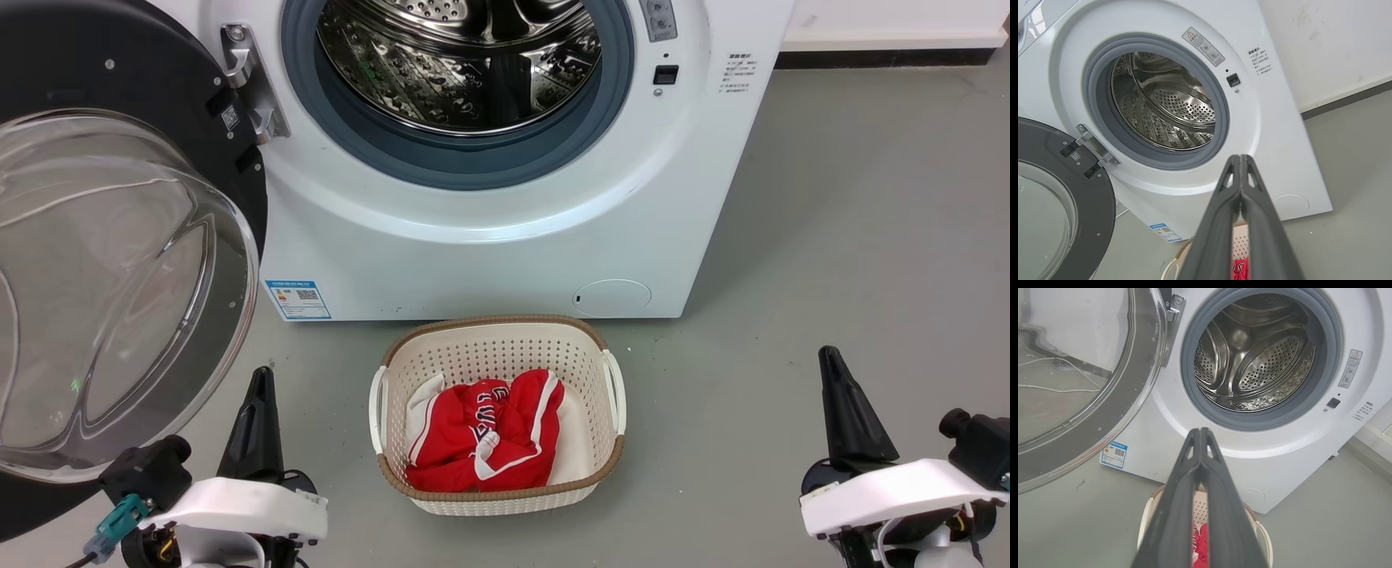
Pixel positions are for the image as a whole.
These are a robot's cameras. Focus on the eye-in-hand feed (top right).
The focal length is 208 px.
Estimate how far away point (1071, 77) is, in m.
0.46
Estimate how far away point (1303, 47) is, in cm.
88.9
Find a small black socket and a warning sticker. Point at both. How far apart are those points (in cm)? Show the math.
Small black socket: at (1232, 80), depth ≈ 42.1 cm
Warning sticker: at (1202, 41), depth ≈ 38.3 cm
Gap in the image plane ≈ 8.2 cm
Depth gap = 42.1 - 38.3 = 3.8 cm
Total distance = √(gap in the image plane² + depth gap²) = √(8.2² + 3.8²) = 9.0 cm
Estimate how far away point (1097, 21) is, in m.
0.38
